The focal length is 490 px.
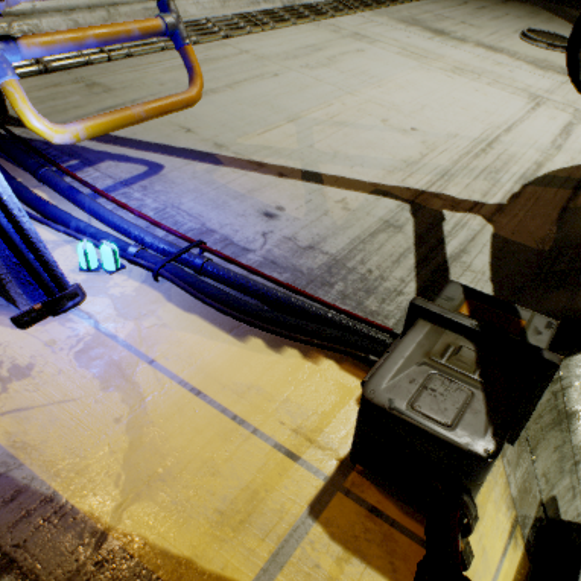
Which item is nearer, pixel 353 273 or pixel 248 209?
pixel 353 273

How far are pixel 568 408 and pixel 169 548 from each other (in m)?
1.81

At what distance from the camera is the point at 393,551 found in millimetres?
1385

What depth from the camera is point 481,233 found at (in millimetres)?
2949

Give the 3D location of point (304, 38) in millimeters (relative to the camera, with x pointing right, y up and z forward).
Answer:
(187, 2705, 5766)

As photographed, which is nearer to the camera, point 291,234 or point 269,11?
point 291,234

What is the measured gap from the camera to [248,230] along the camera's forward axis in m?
2.68

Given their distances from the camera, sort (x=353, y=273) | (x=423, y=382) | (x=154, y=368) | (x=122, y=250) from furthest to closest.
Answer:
(x=353, y=273), (x=122, y=250), (x=154, y=368), (x=423, y=382)

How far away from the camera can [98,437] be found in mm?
1611

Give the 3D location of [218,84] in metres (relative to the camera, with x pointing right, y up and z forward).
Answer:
(-0.57, 1.65, 4.31)

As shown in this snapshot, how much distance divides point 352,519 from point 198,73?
8.19ft

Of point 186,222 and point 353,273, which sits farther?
point 186,222

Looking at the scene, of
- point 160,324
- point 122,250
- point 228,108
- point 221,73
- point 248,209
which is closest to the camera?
point 160,324

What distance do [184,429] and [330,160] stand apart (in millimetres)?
2351

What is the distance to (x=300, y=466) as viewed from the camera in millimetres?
1590

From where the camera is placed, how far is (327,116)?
13.4ft

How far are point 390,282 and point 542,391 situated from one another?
3.36 ft

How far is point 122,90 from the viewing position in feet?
12.9

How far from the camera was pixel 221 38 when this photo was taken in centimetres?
529

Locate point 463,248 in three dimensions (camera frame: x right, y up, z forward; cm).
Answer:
(100, 23, 279)

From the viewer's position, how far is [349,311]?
2124 mm

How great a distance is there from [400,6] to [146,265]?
740 centimetres

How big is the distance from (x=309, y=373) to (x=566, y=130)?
4.10m
